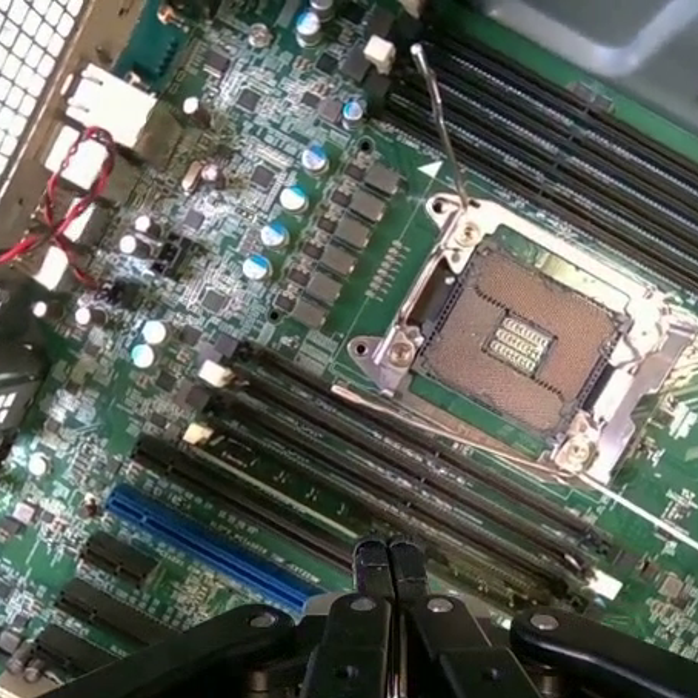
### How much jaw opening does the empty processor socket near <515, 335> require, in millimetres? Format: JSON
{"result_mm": 58}

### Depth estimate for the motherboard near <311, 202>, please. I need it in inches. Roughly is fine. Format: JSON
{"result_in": 8}

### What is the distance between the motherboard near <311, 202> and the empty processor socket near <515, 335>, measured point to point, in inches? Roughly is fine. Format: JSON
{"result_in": 3}

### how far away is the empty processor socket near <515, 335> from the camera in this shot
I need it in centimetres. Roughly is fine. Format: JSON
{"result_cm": 21}

